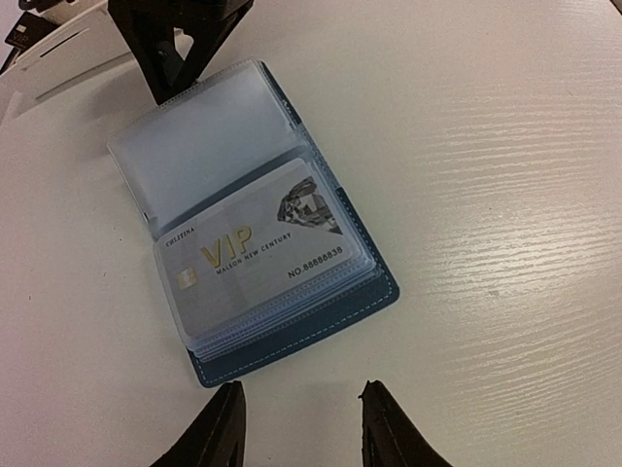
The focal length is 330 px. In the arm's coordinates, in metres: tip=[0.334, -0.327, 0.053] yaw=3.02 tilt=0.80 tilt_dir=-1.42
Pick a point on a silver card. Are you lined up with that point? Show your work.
Silver card: at (255, 255)
Going straight down, the gripper lands at: (330, 380)
Gap right in the picture: about -0.030 m
Gap up in the picture: about 0.055 m
Picture right, in the arm's axes = (cos(yaw), sin(yaw)) = (cos(3.02), sin(3.02)) = (-0.993, 0.121)
Picture up, in the arm's axes = (-sin(yaw), cos(yaw)) = (-0.121, -0.993)
Move = gap right * picture right + gap up * picture up = -0.030 * (-0.993, 0.121) + 0.055 * (-0.121, -0.993) = (0.023, -0.058) m
Goal = tip + move = (0.334, -0.327) + (0.023, -0.058) = (0.357, -0.385) m
Distance to move = sqrt(0.023^2 + (-0.058)^2) = 0.062 m
Lined up (within 0.02 m)? 0.062 >= 0.02, so no
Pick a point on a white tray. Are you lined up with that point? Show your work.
White tray: at (63, 53)
Going straight down, the gripper lands at: (330, 380)
Gap right in the picture: about -0.237 m
Gap up in the picture: about 0.251 m
Picture right, in the arm's axes = (cos(yaw), sin(yaw)) = (cos(3.02), sin(3.02)) = (-0.993, 0.121)
Picture up, in the arm's axes = (-sin(yaw), cos(yaw)) = (-0.121, -0.993)
Move = gap right * picture right + gap up * picture up = -0.237 * (-0.993, 0.121) + 0.251 * (-0.121, -0.993) = (0.205, -0.278) m
Goal = tip + move = (0.334, -0.327) + (0.205, -0.278) = (0.539, -0.605) m
Distance to move = sqrt(0.205^2 + (-0.278)^2) = 0.345 m
Lined up (within 0.02 m)? 0.345 >= 0.02, so no
